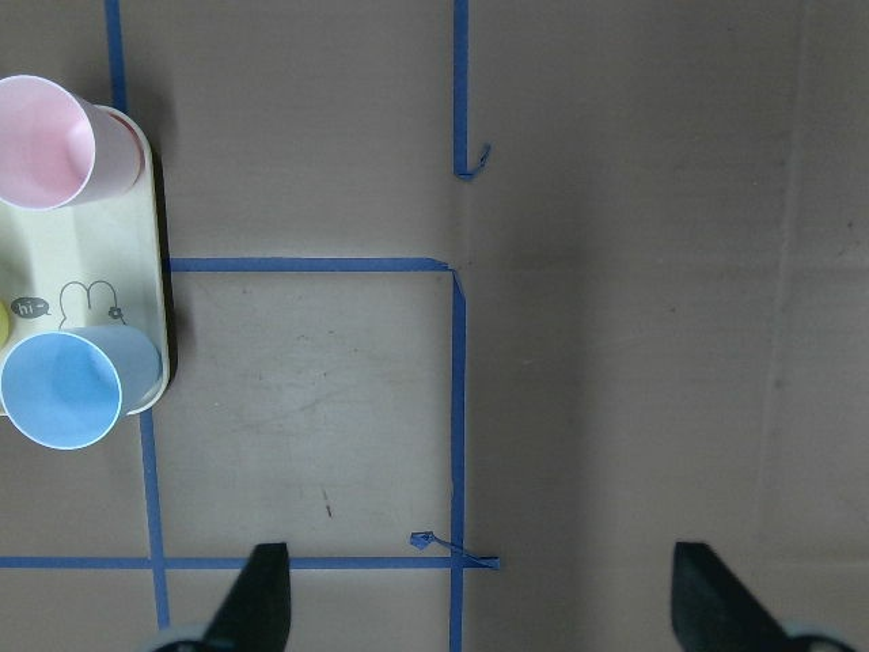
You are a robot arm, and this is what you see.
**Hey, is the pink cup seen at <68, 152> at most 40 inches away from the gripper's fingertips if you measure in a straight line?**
Yes.

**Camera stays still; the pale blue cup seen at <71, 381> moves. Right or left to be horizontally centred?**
Right.

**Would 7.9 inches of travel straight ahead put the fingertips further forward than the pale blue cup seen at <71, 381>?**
No.

